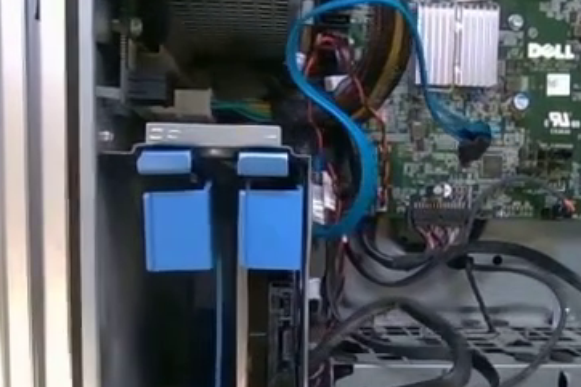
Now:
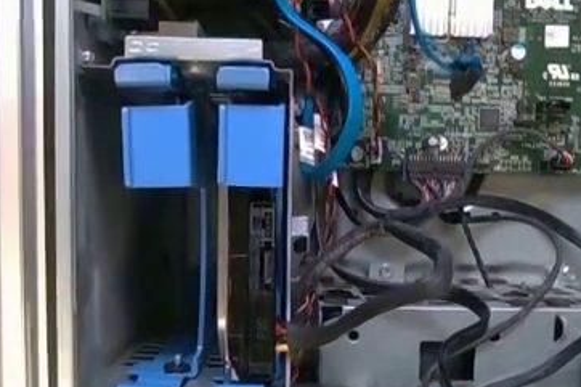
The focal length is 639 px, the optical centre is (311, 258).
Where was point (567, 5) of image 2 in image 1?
[568, 54]
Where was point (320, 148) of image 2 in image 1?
[330, 206]
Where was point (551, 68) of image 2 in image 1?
[552, 116]
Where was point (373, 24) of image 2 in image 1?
[381, 84]
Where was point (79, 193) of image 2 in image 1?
[101, 274]
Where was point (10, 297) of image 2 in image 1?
[19, 343]
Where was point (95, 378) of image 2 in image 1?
out of view
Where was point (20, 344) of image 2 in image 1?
out of view
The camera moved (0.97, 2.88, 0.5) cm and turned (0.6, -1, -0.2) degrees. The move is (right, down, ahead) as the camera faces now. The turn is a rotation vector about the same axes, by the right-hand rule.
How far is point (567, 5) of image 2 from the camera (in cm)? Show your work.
Match in image 1: (568, 54)
Lens distortion: small
Without the rotation = (568, 54) rotated by (-0.6, 1, 0.2) degrees = (581, 61)
Shift in y = 61 - 5 = 56 px
Pixels from centre = 61 - 258 = -197 px
Depth = (focal length * move down - pixels from centre * move ahead) / shift = (639 * 2.88 - (-197) * 0.5) / 56 = (1840.32 - (-98.5)) / 56 = 1938.82 / 56 = 34.6 cm
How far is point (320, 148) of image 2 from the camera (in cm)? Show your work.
Match in image 1: (330, 206)
Lens distortion: small
Without the rotation = (330, 206) rotated by (-0.6, 1, 0.2) degrees = (341, 213)
Shift in y = 213 - 148 = 65 px
Pixels from centre = 213 - 258 = -45 px
Depth = (focal length * move down - pixels from centre * move ahead) / shift = (639 * 2.88 - (-45) * 0.5) / 65 = (1840.32 - (-22.5)) / 65 = 1862.82 / 65 = 28.7 cm
